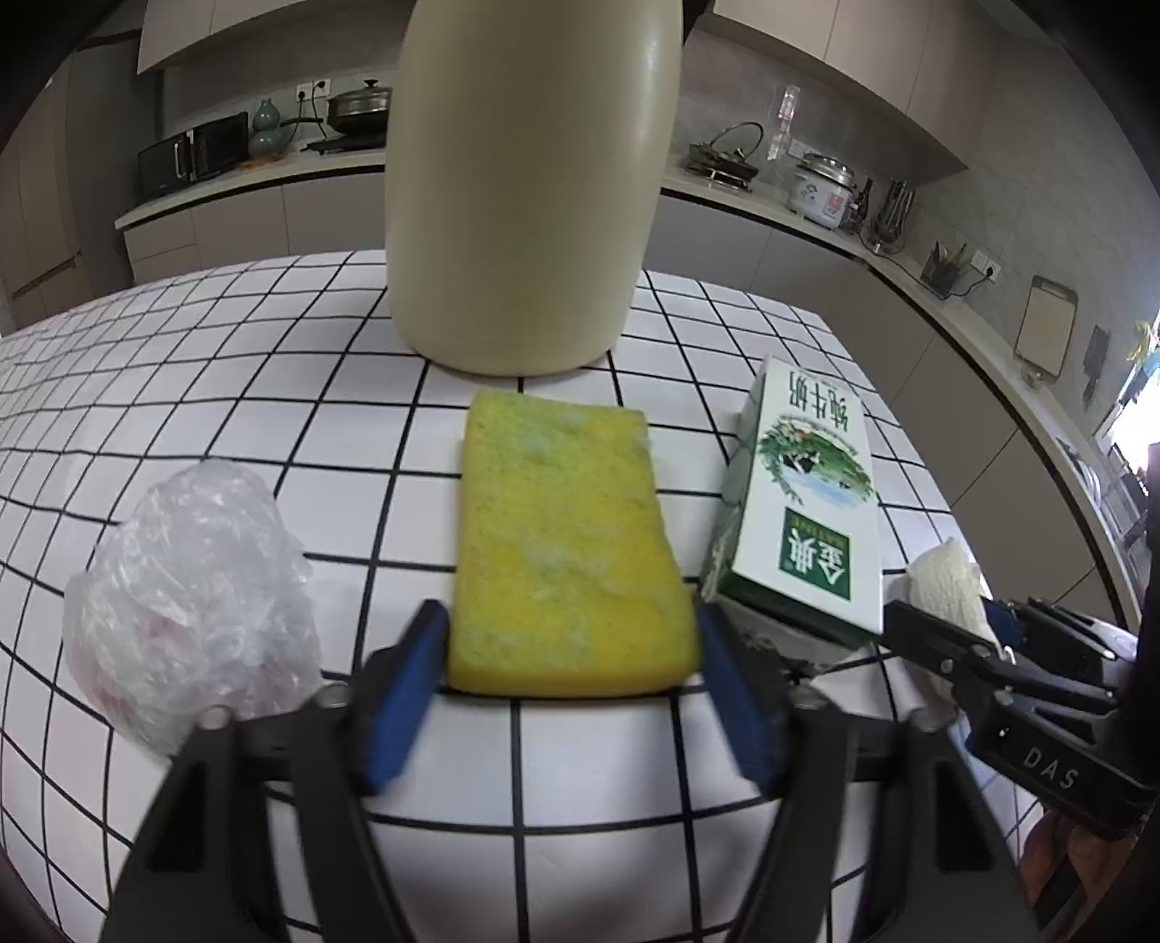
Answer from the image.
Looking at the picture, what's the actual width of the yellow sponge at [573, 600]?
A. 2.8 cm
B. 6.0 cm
B
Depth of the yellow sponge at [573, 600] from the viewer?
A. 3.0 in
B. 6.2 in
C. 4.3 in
C
